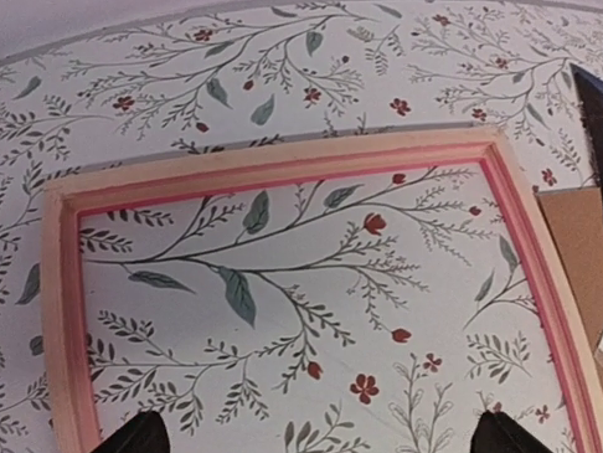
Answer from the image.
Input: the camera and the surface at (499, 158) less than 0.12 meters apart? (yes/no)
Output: no
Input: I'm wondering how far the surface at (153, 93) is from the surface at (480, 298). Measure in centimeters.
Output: about 27.6 centimeters
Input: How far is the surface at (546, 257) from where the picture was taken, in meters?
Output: about 0.273 meters
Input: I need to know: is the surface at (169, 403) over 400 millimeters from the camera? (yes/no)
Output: no
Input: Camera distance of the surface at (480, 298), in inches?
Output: about 10.3 inches
